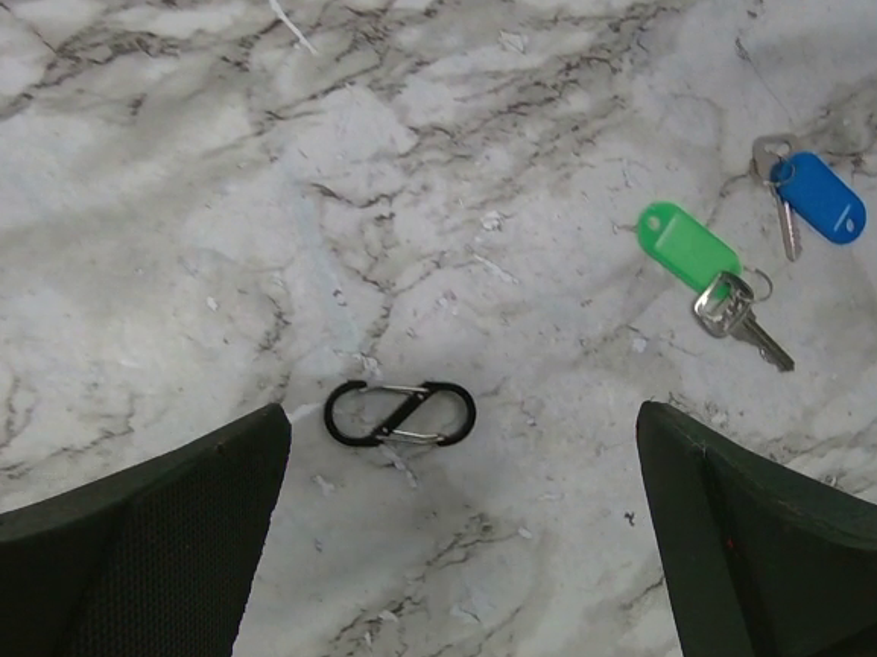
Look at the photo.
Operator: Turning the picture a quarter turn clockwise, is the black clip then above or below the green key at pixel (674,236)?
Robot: above
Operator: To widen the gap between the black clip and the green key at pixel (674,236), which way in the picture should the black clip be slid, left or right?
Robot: left
